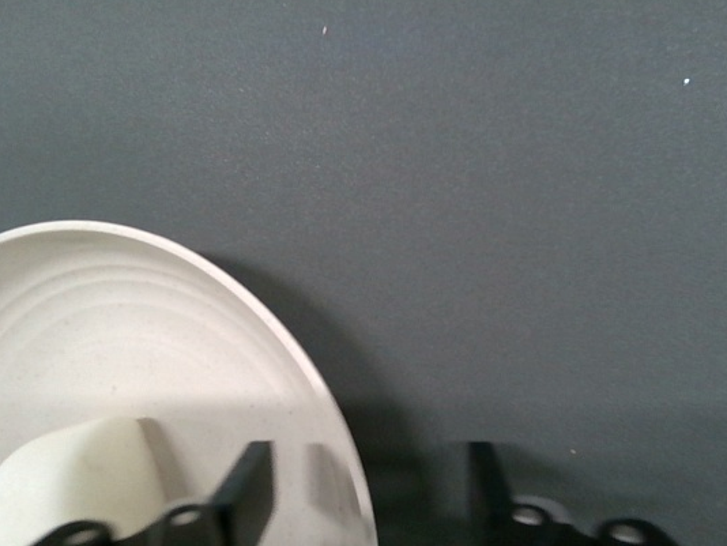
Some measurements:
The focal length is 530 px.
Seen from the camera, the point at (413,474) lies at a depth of 16.3 centimetres.
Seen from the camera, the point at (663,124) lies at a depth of 14.3 centimetres.
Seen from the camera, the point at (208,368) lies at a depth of 17.2 centimetres.
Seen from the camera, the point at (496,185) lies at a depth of 15.6 centimetres.
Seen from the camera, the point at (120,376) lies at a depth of 18.4 centimetres.
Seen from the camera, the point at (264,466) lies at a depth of 15.3 centimetres.
